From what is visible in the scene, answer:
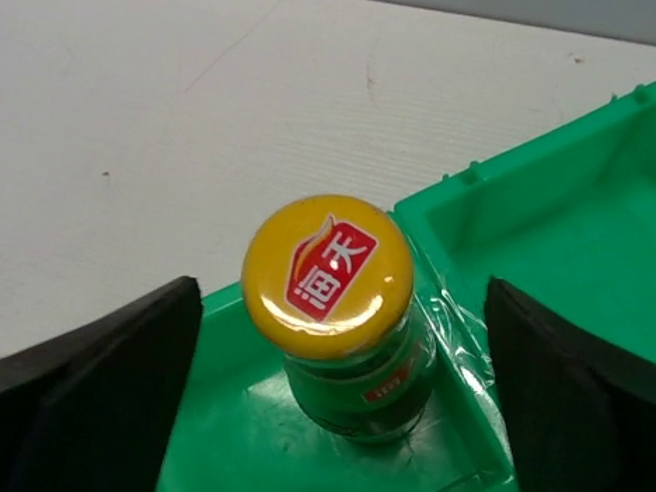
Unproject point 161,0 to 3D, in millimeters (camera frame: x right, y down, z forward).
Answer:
(-118, -175, 392)

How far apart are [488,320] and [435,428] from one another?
0.453ft

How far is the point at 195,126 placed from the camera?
1.147ft

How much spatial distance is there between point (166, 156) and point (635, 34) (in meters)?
0.308

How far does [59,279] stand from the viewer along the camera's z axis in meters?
0.322

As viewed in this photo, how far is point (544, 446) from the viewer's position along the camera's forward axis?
0.101 metres

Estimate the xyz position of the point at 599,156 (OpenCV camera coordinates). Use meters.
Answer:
(0.134, -0.044, 0.260)

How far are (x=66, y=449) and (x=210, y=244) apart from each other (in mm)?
233

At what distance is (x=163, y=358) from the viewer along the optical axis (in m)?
0.130

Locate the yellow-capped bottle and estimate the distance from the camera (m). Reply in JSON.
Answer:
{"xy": [330, 272], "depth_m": 0.102}

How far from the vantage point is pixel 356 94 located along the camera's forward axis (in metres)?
0.345

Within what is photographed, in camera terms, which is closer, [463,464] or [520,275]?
[463,464]

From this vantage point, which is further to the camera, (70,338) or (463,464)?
(463,464)

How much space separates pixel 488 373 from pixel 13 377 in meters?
0.160

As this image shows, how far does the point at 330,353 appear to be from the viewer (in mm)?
101

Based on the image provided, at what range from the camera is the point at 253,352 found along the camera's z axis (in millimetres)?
274

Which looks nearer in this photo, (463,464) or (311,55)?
(463,464)

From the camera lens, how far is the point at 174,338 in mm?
137
